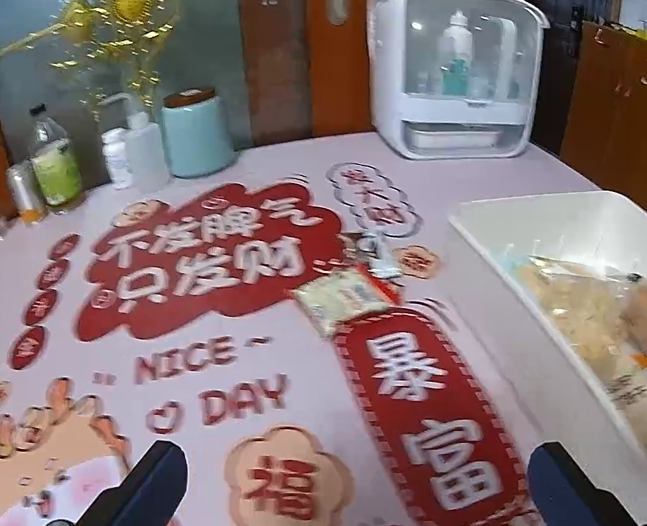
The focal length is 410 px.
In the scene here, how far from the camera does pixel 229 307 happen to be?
38.6cm

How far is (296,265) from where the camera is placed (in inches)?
17.01

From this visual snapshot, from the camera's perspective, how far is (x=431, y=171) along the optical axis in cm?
61.7

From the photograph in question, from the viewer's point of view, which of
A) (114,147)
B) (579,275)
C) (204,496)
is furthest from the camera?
(114,147)

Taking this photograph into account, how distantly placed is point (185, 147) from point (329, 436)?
0.512 m

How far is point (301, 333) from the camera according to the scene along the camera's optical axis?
354 millimetres

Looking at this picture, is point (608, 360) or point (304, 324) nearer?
point (608, 360)

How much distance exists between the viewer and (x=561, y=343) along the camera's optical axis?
0.214 meters

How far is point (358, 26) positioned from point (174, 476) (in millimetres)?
753

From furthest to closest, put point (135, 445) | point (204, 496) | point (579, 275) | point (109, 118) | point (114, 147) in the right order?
point (109, 118)
point (114, 147)
point (579, 275)
point (135, 445)
point (204, 496)

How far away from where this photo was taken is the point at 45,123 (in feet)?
1.766

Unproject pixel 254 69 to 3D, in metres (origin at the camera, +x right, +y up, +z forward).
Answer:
(-0.131, 0.364, 0.695)

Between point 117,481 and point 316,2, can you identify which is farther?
point 316,2

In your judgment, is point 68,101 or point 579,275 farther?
point 68,101

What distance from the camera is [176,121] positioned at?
0.587m

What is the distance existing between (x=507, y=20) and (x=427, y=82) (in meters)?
0.177

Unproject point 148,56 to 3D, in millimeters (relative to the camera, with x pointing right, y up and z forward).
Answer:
(-309, 374, 609)

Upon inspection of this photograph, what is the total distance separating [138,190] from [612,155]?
6.948 ft

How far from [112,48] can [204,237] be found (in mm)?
428

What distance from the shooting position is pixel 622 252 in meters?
0.386

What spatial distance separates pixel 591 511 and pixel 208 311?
36.5 cm

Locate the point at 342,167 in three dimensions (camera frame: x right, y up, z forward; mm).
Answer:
(29, 152, 634)

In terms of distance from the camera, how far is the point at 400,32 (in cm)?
52.0
